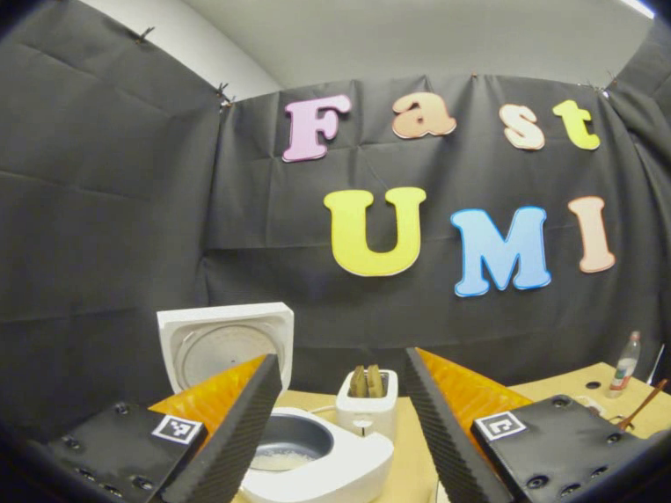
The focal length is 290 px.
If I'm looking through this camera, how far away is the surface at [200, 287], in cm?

105.1 centimeters.

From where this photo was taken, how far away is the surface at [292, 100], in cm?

112.4 centimeters.

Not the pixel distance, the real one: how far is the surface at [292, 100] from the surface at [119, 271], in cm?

108.8 centimeters.

